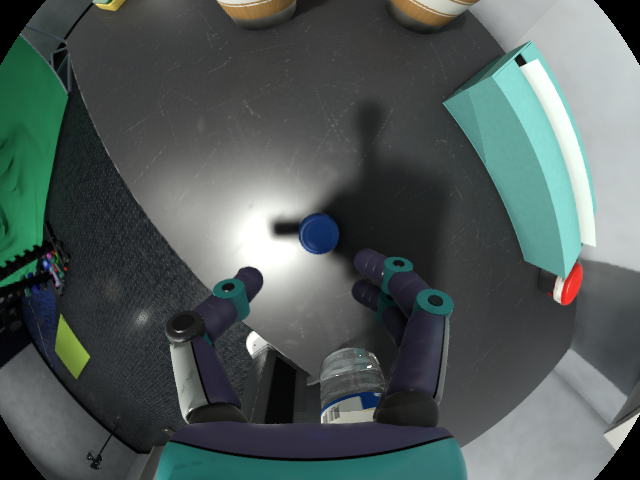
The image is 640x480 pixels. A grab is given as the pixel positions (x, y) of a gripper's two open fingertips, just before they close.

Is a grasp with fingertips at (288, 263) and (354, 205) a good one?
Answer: Yes

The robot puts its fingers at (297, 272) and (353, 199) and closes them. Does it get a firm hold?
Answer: Yes

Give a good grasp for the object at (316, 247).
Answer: [[285, 237], [351, 227]]

